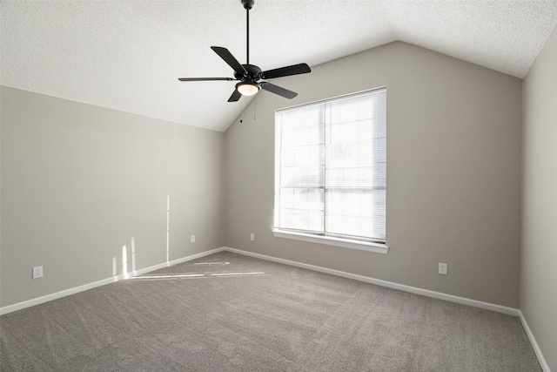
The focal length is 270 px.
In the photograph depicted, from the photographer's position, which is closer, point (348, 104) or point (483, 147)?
point (483, 147)

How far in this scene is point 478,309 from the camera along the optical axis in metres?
2.77

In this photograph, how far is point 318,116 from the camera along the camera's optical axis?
403 cm

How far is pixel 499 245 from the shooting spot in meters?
2.71

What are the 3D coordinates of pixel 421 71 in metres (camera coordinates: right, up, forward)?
(1.67, 1.33, 3.12)

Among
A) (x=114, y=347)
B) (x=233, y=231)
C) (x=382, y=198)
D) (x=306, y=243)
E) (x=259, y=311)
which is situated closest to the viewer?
(x=114, y=347)

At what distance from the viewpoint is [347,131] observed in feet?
12.3

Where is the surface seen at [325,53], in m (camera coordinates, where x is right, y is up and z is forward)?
(0.64, 1.78, 3.59)

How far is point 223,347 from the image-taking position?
216 cm

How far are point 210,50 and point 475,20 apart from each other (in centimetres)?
267

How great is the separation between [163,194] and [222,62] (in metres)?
2.17

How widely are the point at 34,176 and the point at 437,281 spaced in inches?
182

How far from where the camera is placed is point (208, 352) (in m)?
2.10

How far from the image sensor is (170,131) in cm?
427

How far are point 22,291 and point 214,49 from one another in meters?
3.20

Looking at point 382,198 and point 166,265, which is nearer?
point 382,198

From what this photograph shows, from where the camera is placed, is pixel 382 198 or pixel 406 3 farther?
pixel 382 198

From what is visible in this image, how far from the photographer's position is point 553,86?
6.03ft

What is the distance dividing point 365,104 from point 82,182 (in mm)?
3749

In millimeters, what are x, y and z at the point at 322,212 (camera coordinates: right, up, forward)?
(663, -394, 4031)

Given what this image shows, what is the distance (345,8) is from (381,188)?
2083 mm

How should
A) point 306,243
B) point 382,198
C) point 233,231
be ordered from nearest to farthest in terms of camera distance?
point 382,198, point 306,243, point 233,231

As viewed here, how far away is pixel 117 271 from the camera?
3629 mm
